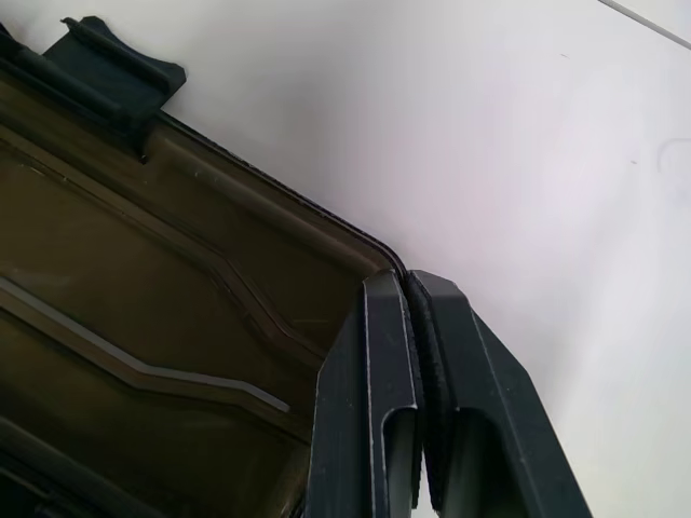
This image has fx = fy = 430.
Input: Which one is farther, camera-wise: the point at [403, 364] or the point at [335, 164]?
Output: That's the point at [335, 164].
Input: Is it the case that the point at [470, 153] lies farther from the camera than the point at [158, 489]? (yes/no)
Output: Yes.
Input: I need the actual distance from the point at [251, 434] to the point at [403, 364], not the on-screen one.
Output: approx 57mm
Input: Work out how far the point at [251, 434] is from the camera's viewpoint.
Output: Estimated at 102mm.
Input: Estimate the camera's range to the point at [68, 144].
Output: About 113mm from the camera.
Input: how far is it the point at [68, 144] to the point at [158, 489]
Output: I'd say 92mm.
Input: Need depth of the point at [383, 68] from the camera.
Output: Estimated at 128mm.
